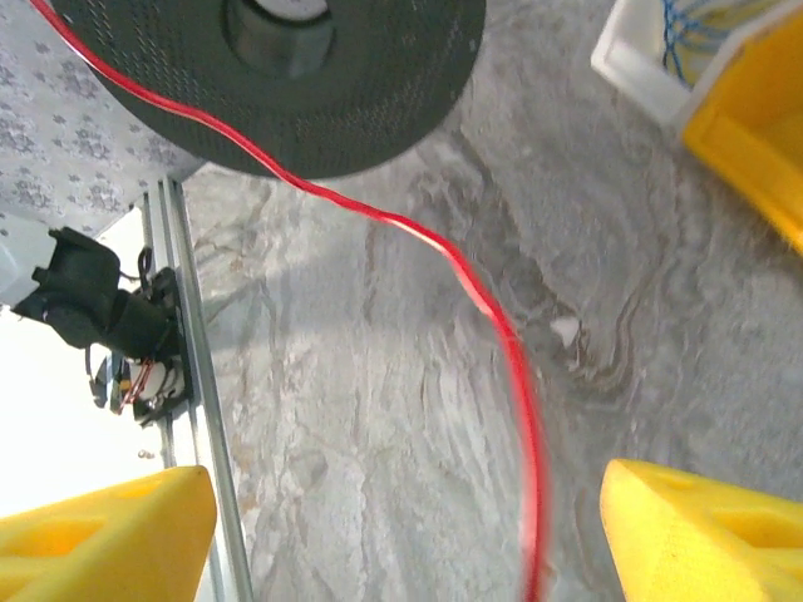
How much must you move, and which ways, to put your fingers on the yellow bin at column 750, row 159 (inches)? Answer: 8.3 right, 1.0 up, 9.2 forward
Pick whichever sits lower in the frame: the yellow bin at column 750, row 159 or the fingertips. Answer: the fingertips
